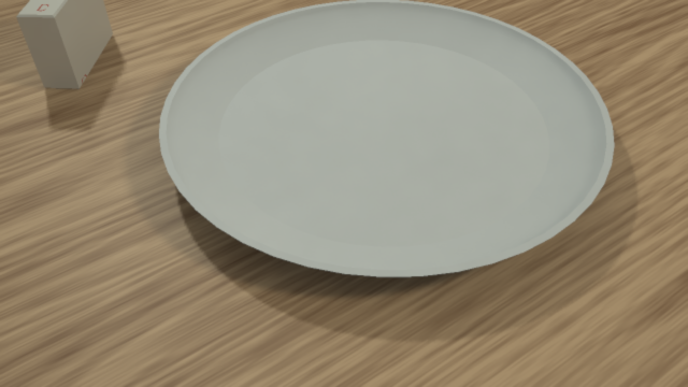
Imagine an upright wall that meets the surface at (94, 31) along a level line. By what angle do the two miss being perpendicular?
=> 90 degrees
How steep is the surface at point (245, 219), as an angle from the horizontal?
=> 26 degrees
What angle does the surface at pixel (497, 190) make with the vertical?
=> 90 degrees
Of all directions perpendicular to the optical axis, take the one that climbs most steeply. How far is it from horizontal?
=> 46 degrees
